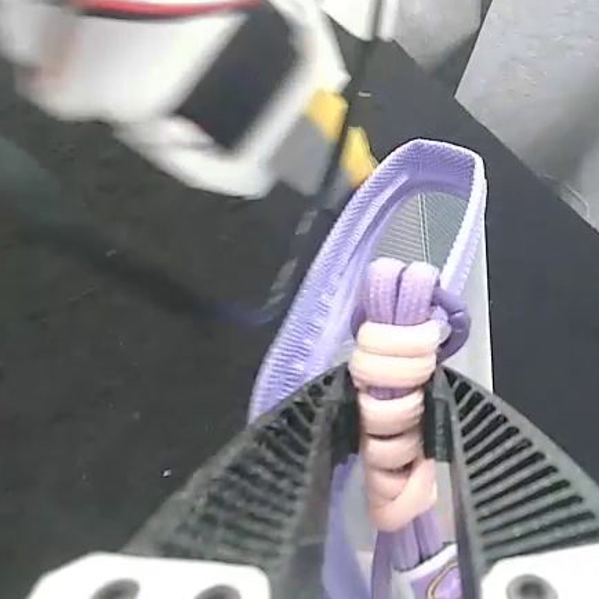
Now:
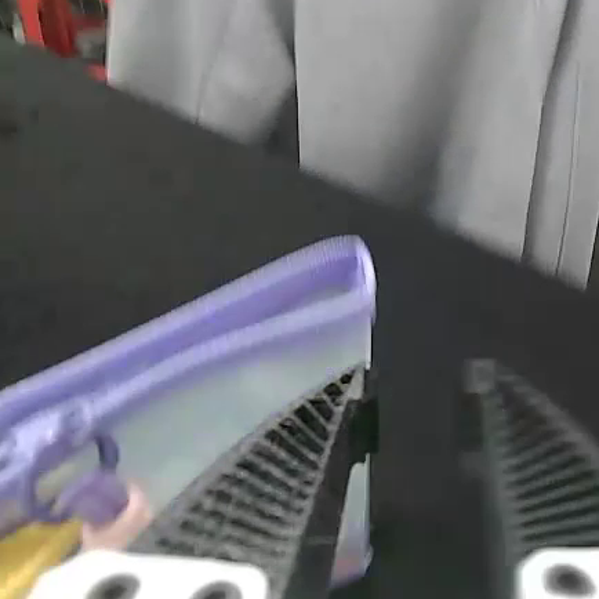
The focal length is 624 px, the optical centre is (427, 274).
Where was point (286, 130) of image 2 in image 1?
[445, 77]
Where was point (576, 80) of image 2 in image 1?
out of view
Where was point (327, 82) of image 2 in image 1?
[511, 44]
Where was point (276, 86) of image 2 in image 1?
[458, 29]
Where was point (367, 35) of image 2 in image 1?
[572, 12]
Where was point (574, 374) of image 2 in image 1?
out of view
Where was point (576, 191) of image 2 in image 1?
out of view
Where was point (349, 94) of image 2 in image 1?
[527, 63]
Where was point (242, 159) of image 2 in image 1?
[403, 87]
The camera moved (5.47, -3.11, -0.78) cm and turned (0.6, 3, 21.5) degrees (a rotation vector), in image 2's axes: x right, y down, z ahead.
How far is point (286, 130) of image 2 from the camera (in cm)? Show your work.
Match in image 1: (445, 77)
Lens distortion: small
Corrected for the turn = (445, 77) rotated by (-0.6, -3, -21.5) degrees = (341, 97)
Disparity in x = 341 - 286 = 55 px
Pixels from centre = 341 - 427 = -86 px
Depth = (focal length * move right - pixels from centre * move ahead) / disparity = (624 * 5.47 - (-86) * (-0.78)) / 55 = (3413.28 - 67.08) / 55 = 3346.2 / 55 = 60.8 cm
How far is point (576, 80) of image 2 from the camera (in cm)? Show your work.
Match in image 1: out of view, so can't triangulate
Estimated depth ≈ 50.3 cm
